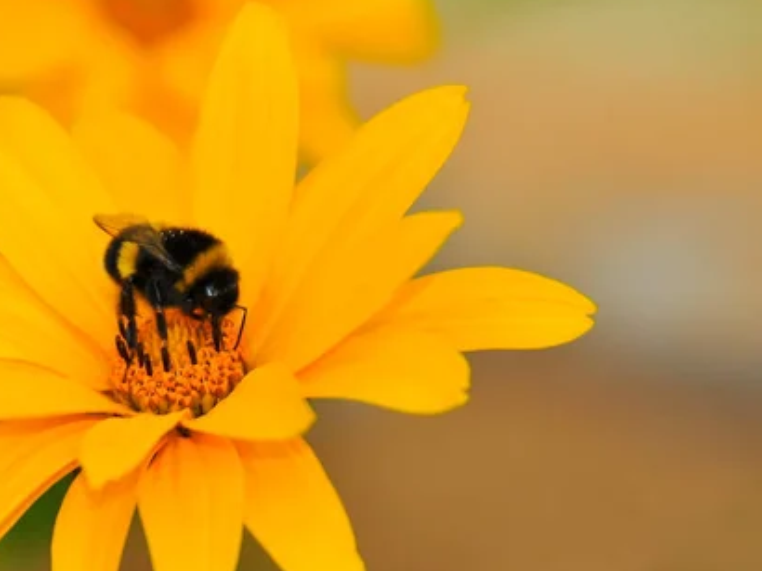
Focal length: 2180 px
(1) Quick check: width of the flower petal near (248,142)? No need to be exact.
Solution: 0.01 meters
